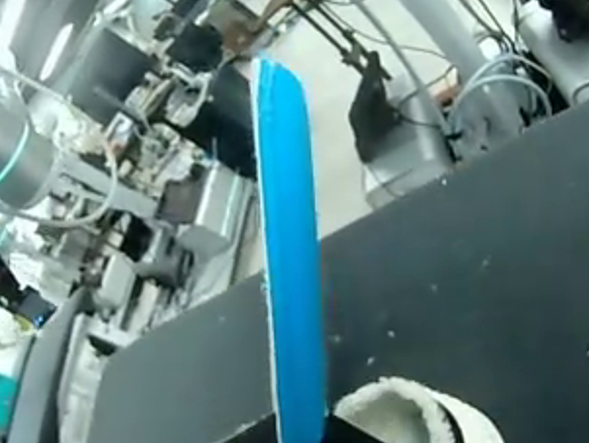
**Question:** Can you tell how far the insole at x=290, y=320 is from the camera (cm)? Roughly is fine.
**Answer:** 8 centimetres

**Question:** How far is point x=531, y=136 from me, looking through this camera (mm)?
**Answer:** 212 millimetres

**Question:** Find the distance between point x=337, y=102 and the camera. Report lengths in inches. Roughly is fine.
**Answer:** 85 inches

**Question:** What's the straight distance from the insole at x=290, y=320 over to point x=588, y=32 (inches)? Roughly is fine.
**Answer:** 40 inches

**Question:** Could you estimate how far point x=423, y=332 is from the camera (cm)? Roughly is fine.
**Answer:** 20 centimetres

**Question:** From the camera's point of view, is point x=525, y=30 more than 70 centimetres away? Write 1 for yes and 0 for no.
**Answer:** 1

